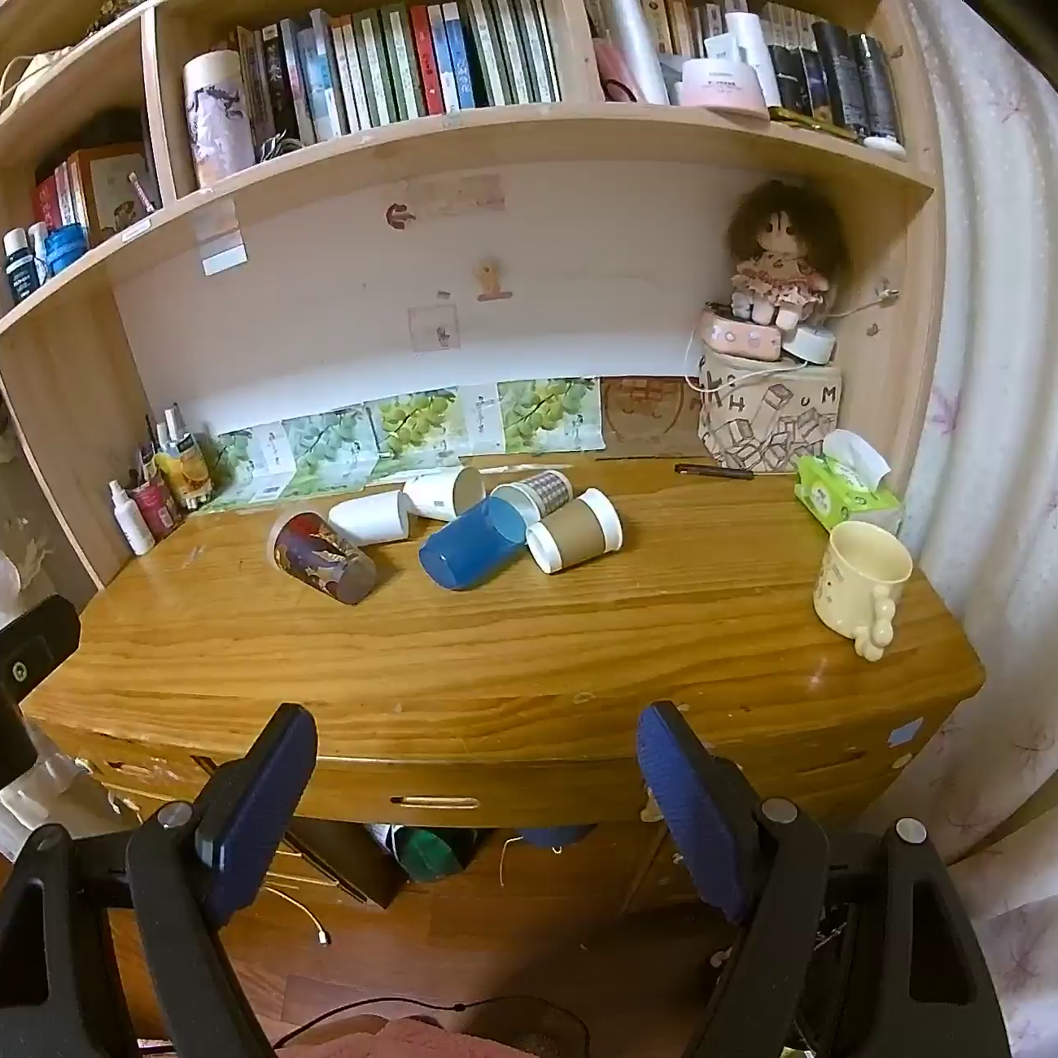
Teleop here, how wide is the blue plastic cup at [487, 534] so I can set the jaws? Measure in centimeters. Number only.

6.9

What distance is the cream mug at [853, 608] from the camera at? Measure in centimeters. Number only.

36.7

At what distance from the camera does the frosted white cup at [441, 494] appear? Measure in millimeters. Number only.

593

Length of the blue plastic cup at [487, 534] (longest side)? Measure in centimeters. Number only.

11.8

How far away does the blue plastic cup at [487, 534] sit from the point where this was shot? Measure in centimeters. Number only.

53.0

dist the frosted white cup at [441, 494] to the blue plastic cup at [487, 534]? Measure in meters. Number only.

0.098

